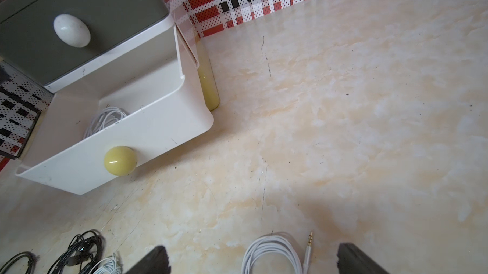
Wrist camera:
Operator: If y counts upward from the bottom of the image, does max(y of the yellow knob at (120, 159), y of the glossy round knob at (71, 30)) equal the y of the yellow knob at (120, 159)?
Robot: no
Operator: Within the frame, could more equal-width items be lined up side by side to the right of the glossy round knob at (71, 30) than to its left?
Robot: yes
Operator: For a loop over y counting up from 0 in top-left-origin pixel coordinates, which is reached first, the glossy round knob at (71, 30) or the yellow knob at (120, 159)?
Robot: the glossy round knob
Operator: From the camera's view, which way would the yellow knob at (120, 159) have to be slid to move it toward the gripper, left or right?
Robot: right
Operator: From the camera's view, which way should the gripper move to get away from the glossy round knob at (71, 30): right or left?
Robot: right
